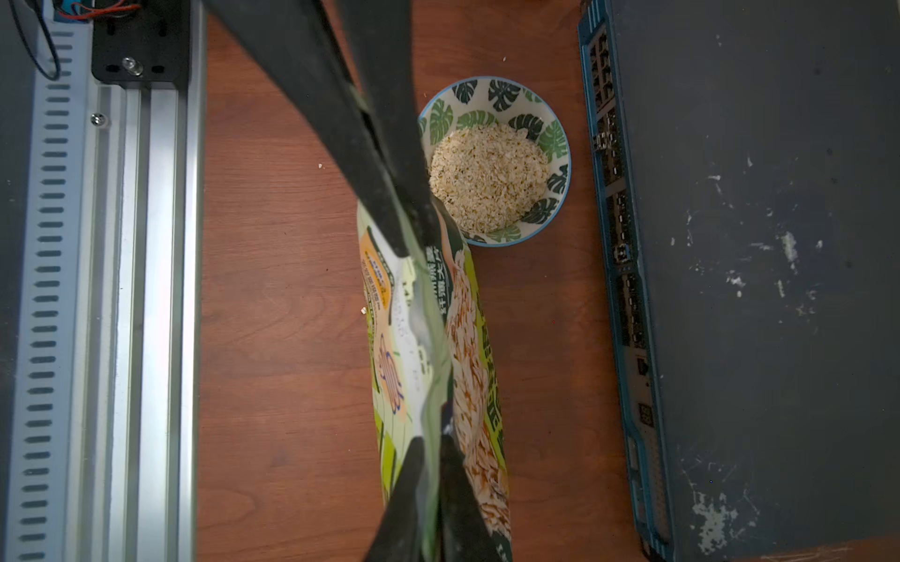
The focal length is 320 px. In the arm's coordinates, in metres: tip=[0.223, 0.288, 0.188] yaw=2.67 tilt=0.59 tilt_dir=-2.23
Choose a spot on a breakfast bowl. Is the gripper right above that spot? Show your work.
Breakfast bowl: at (555, 140)
Where the gripper would land: (436, 456)
Gap right in the picture ≈ 0.109 m
Gap up in the picture ≈ 0.168 m
Picture right, in the arm's axes = (cos(yaw), sin(yaw)) = (cos(2.67), sin(2.67)) = (-0.891, 0.454)
Picture up, in the arm's axes = (-sin(yaw), cos(yaw)) = (-0.454, -0.891)
Move = gap right × picture right + gap up × picture up = 0.109 × (-0.891, 0.454) + 0.168 × (-0.454, -0.891) = (-0.173, -0.100) m
Target = tip + move = (0.223, 0.288) + (-0.173, -0.100) = (0.050, 0.188) m
Length of the move = √((-0.173)² + (-0.100)²) = 0.200 m
Lined up (within 0.02 m)? 0.200 ≥ 0.02, so no
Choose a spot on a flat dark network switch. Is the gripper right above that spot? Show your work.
Flat dark network switch: at (754, 292)
Where the gripper would land: (436, 456)
Gap right in the picture ≈ 0.279 m
Gap up in the picture ≈ 0.059 m
Picture right, in the arm's axes = (cos(yaw), sin(yaw)) = (cos(2.67), sin(2.67)) = (-0.891, 0.454)
Picture up, in the arm's axes = (-sin(yaw), cos(yaw)) = (-0.454, -0.891)
Move = gap right × picture right + gap up × picture up = 0.279 × (-0.891, 0.454) + 0.059 × (-0.454, -0.891) = (-0.275, 0.074) m
Target = tip + move = (0.223, 0.288) + (-0.275, 0.074) = (-0.052, 0.362) m
Length of the move = √((-0.275)² + 0.074²) = 0.285 m
Lined up (within 0.02 m)? 0.285 ≥ 0.02, so no
